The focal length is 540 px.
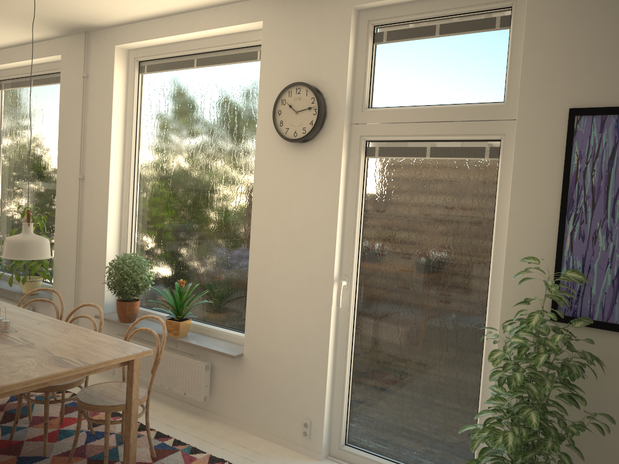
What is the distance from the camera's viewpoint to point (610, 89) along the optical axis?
94.8 inches

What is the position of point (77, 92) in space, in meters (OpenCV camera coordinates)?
(-2.03, -1.19, 4.68)

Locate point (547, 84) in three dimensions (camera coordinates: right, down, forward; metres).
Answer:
(1.13, -0.68, 2.55)

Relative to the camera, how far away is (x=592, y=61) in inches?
96.3

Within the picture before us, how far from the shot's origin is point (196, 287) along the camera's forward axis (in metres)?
4.13

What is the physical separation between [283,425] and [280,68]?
2.30 meters

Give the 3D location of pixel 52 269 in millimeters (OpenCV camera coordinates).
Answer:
(-2508, 408, 5240)

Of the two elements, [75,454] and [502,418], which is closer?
[502,418]

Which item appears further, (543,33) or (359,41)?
(359,41)

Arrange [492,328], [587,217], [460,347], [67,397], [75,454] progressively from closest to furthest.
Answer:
[492,328] → [587,217] → [460,347] → [75,454] → [67,397]

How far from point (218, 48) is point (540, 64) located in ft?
7.60

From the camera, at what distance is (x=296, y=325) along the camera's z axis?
3.39 m

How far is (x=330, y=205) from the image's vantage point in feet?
10.6

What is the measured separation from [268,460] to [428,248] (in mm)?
1616

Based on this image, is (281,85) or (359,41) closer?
(359,41)

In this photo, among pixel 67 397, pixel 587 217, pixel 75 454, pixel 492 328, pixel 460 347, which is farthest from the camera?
pixel 67 397

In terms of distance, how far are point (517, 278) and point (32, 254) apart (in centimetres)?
238

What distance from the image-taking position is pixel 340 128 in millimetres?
3197

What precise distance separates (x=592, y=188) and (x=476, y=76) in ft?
2.80

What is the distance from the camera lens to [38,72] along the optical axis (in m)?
5.28

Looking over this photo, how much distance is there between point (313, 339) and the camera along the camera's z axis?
3.32 metres

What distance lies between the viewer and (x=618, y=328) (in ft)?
7.81

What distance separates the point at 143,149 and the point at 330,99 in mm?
1955
